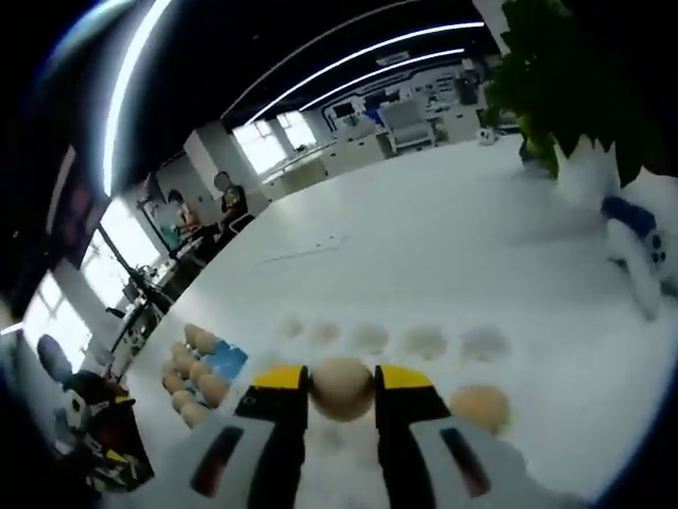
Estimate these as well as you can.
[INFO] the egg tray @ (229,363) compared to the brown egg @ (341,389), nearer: the brown egg
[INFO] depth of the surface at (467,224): 31.2 cm
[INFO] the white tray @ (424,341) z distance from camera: 17.0 cm
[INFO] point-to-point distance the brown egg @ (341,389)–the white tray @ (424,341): 9.9 cm
